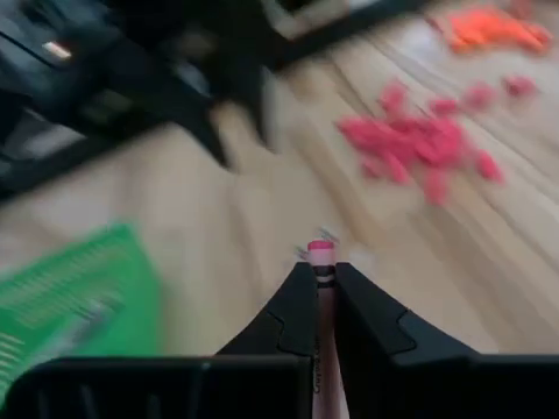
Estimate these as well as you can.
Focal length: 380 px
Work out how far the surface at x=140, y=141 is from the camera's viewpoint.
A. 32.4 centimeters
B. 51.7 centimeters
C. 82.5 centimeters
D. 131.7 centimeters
B
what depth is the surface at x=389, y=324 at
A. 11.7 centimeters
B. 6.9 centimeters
B
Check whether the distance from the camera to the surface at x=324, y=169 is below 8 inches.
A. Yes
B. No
B
